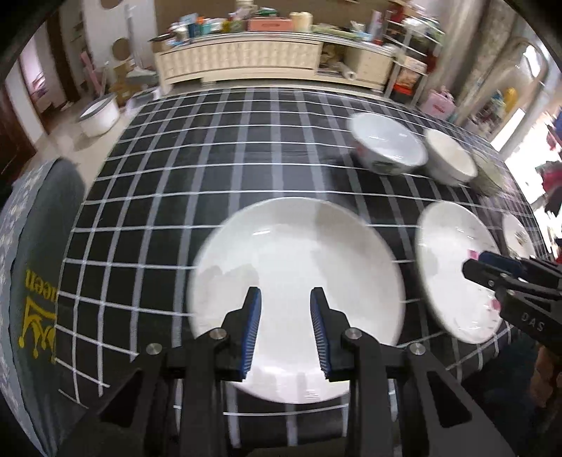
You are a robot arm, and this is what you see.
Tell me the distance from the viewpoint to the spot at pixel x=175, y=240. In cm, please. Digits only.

21.0

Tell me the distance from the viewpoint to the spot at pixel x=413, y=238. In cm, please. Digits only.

23.6

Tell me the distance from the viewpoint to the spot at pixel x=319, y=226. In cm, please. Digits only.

20.7

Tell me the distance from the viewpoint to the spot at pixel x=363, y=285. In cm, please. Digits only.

18.9

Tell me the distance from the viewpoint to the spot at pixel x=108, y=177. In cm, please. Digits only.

24.6

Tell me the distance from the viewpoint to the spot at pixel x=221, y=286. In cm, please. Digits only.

17.7

